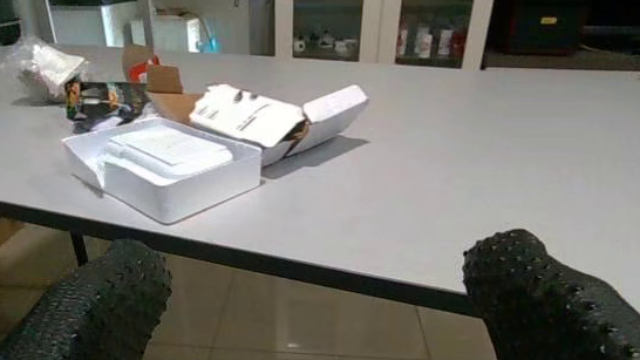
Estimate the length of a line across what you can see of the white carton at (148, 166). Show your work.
Physical size: about 16.2 cm
Edge pixels: (62, 141), (239, 193)
Size in pixels = sqrt((239 - 62)^2 + (193 - 141)^2) = 184 px
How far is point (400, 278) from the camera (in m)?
0.293
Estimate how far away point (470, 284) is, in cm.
10.2
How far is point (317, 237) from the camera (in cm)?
33.9
